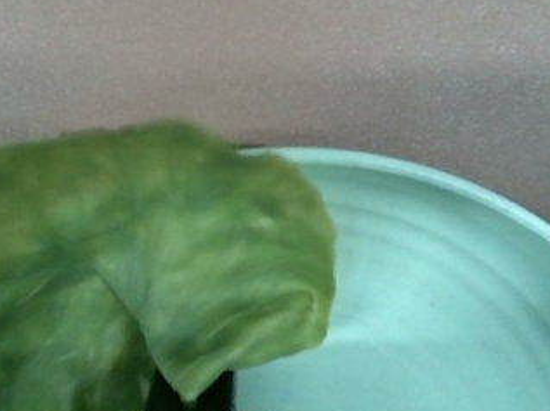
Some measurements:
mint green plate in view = YES
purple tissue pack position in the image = Not found
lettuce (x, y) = (96, 278)
